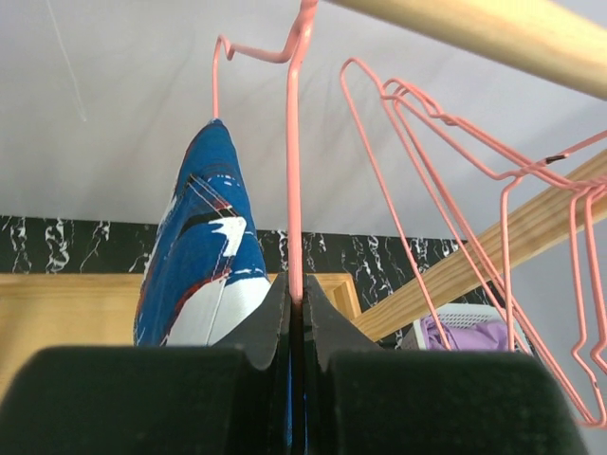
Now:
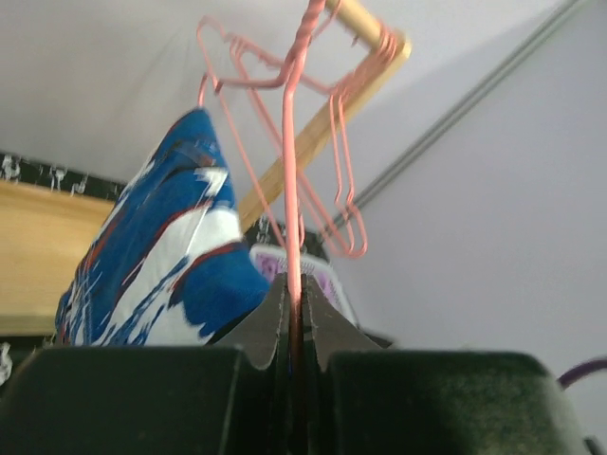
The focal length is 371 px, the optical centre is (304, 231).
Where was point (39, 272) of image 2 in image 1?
hidden
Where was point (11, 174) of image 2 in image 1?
hidden
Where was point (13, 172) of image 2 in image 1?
hidden
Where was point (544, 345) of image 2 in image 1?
out of view
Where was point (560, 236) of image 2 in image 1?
out of view
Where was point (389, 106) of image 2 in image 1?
out of view
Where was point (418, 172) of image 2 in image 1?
out of view
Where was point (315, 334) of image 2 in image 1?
on the gripper
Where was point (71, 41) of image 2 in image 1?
[199, 121]
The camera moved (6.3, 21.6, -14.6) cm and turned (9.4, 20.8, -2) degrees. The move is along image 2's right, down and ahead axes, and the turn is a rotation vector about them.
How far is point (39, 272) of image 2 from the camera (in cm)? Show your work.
In image 1: hidden, so can't triangulate
Estimated depth: about 56.5 cm
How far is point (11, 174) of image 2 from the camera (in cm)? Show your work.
In image 1: hidden, so can't triangulate
Estimated depth: about 64.6 cm
